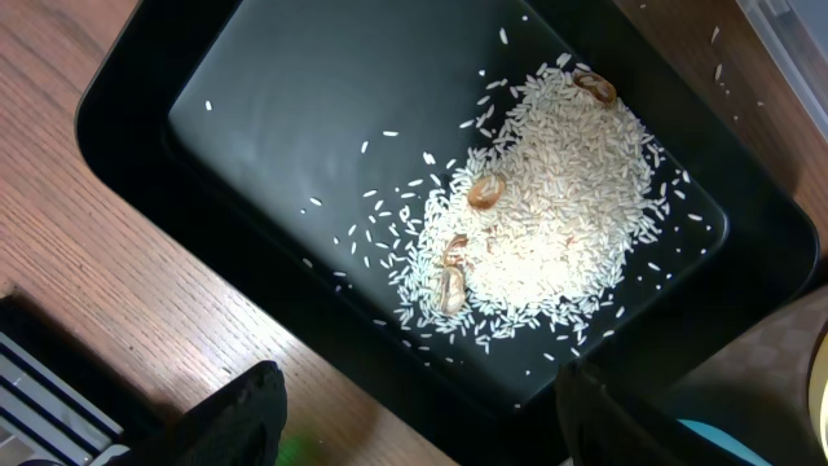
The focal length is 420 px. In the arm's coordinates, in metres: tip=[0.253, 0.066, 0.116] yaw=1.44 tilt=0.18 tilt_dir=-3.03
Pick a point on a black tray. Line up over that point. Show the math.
Black tray: at (263, 73)
Going straight down, the gripper lands at: (426, 232)
Error right in the image ≈ -0.079 m
Error up in the image ≈ 0.075 m
Image right, in the arm's axes = (cos(yaw), sin(yaw)) = (cos(1.44), sin(1.44)) = (0.130, 0.991)
Image up, in the arm's axes = (-sin(yaw), cos(yaw)) = (-0.991, 0.130)
Move = error right × image right + error up × image up = -0.079 × (0.130, 0.991) + 0.075 × (-0.991, 0.130) = (-0.085, -0.069) m
Goal = tip + move = (0.253, 0.066) + (-0.085, -0.069) = (0.168, -0.003) m
Length of the move = √((-0.085)² + (-0.069)²) = 0.109 m
Lined up to begin with (within 0.02 m)? 0.109 ≥ 0.02, so no
